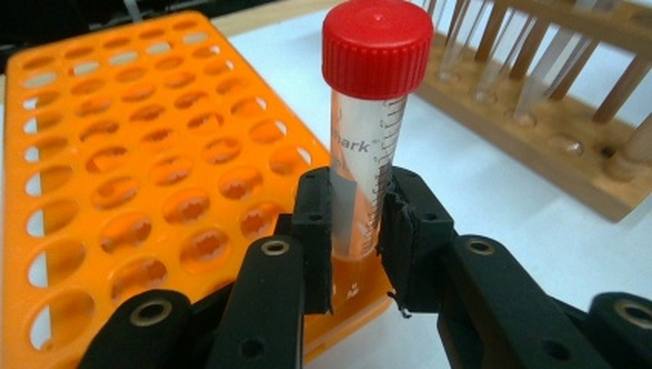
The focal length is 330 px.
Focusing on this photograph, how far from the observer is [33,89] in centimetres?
18.1

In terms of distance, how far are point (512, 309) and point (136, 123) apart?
0.559ft

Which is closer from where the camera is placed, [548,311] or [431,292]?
[548,311]

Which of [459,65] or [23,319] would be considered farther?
[459,65]

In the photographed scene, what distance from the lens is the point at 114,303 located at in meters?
0.104

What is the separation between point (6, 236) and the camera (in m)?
0.120

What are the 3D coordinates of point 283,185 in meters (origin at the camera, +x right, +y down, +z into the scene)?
(-0.017, 0.000, 0.134)

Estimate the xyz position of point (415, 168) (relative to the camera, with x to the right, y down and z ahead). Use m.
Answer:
(0.055, -0.010, 0.205)

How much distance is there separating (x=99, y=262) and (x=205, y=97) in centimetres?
9.7

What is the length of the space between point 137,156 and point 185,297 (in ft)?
0.349

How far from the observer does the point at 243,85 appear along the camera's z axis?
184 mm

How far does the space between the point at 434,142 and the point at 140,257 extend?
180mm

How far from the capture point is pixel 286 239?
0.237ft

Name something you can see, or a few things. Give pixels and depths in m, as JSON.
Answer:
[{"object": "orange rack", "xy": [116, 168], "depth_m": 0.142}, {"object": "red cap", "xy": [377, 46], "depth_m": 0.049}]

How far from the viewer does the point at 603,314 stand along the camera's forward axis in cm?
5.6

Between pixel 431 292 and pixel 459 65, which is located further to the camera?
pixel 459 65

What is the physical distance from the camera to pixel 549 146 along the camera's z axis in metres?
0.193

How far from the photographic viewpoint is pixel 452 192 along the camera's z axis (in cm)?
19.2
